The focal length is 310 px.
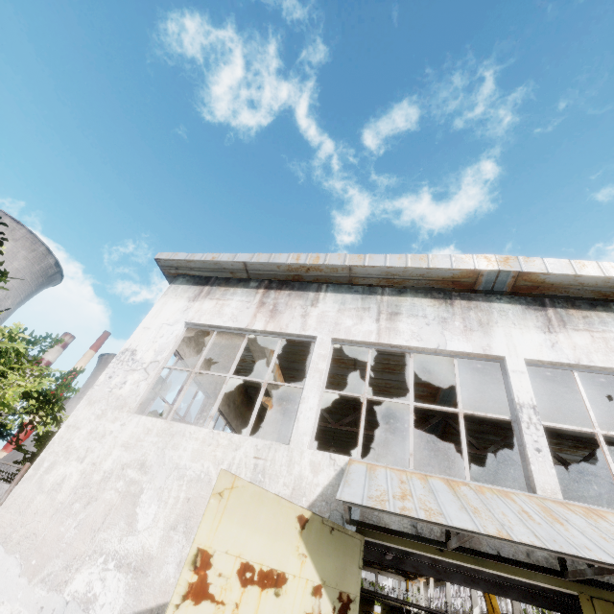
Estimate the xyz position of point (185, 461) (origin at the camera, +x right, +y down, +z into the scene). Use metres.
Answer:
(-2.31, 2.95, 5.84)

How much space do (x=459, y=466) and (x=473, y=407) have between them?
684cm

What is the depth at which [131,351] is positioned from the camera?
26.0ft

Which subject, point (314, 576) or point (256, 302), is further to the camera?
point (256, 302)

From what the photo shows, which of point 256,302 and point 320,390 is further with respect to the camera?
point 256,302

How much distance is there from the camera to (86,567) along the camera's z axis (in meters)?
4.89

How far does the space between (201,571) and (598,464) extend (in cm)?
1709

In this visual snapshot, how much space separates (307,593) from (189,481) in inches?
113

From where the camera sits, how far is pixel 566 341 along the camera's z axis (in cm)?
661

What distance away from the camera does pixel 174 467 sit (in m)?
5.79

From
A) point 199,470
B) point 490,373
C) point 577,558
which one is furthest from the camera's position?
point 490,373

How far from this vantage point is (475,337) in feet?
22.8

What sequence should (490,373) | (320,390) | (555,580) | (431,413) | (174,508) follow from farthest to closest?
1. (431,413)
2. (490,373)
3. (320,390)
4. (174,508)
5. (555,580)

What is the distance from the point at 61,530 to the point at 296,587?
4.48 m

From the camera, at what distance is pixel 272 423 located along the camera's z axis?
34.8 ft

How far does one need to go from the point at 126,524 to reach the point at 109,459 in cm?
135

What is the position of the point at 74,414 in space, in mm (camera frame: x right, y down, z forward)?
(-5183, 2405, 6840)

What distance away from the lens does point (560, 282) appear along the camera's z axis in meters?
7.29

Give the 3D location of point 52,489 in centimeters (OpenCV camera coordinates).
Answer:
(-480, 344, 579)

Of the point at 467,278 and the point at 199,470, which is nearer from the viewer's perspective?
the point at 199,470

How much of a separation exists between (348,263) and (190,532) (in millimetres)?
6625

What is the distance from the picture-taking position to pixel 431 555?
4.64 metres

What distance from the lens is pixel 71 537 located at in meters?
5.20
